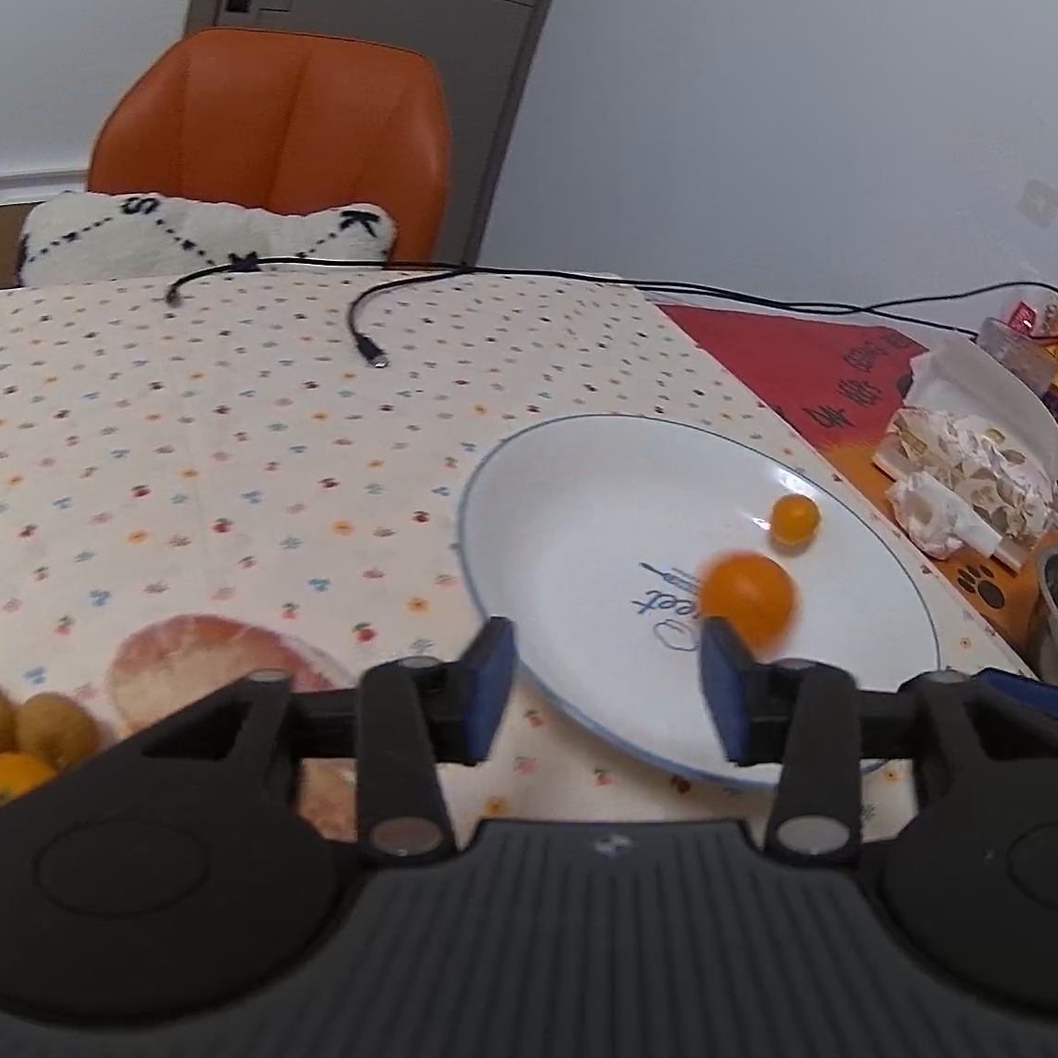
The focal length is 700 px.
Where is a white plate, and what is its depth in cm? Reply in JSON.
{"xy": [588, 525], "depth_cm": 30.6}
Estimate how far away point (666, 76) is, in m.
1.191
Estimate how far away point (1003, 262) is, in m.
0.756
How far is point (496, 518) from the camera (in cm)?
26.1
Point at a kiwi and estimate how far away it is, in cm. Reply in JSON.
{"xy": [55, 727], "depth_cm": 13.5}
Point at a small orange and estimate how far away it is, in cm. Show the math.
Position in the image: (744, 588)
Opposite edges: (708, 566), (788, 624)
Size in the image = sqrt((788 - 708)^2 + (624 - 566)^2) = 99 px
Physical size: about 3.9 cm
Depth = focal length * physical size / size in the image = 700 * 3.9 / 99 = 27.6 cm
